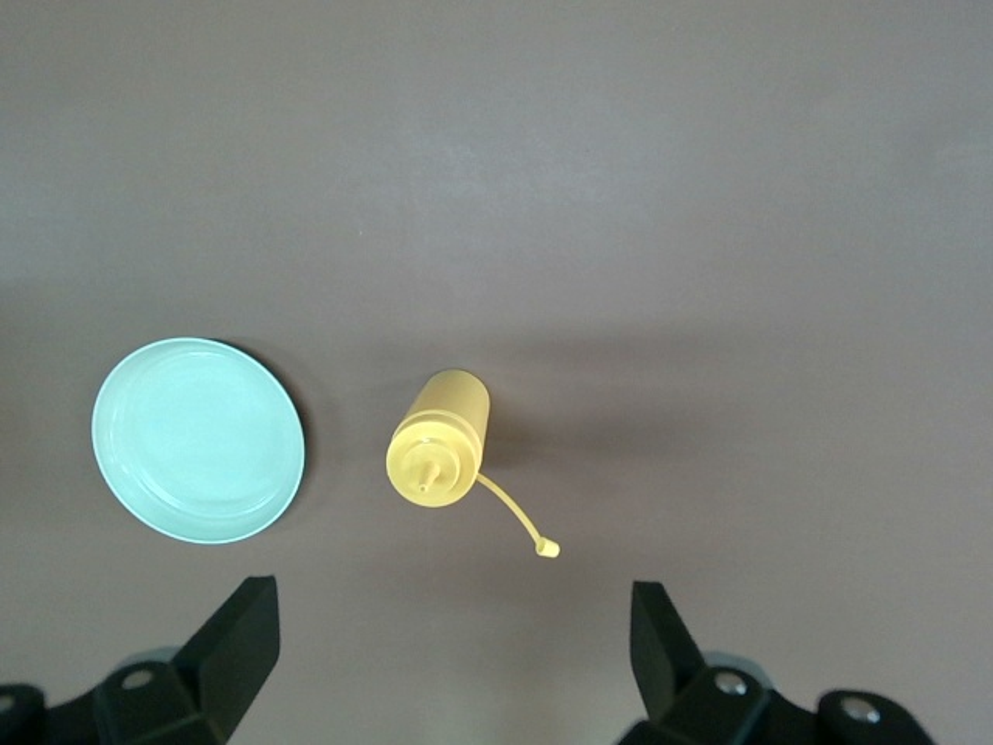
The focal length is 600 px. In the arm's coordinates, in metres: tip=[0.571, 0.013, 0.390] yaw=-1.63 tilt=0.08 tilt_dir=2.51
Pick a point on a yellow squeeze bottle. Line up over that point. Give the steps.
Yellow squeeze bottle: pixel (436, 446)
Spot straight below the gripper: (501, 364)
Offset right in the image: about -0.039 m
Offset up in the image: about -0.026 m
Image right, in the arm's axes = (cos(yaw), sin(yaw)) = (cos(-1.63), sin(-1.63)) = (-0.059, -0.998)
Image up, in the arm's axes = (-sin(yaw), cos(yaw)) = (0.998, -0.059)
Move = offset right * image right + offset up * image up = -0.039 * (-0.059, -0.998) + (-0.026) * (0.998, -0.059) = (-0.024, 0.040) m
Goal = tip + move = (0.571, 0.013) + (-0.024, 0.040) = (0.547, 0.053) m
Distance to move = sqrt((-0.024)^2 + 0.040^2) = 0.047 m
Lined up to begin with (within 0.02 m)? 0.047 >= 0.02, so no
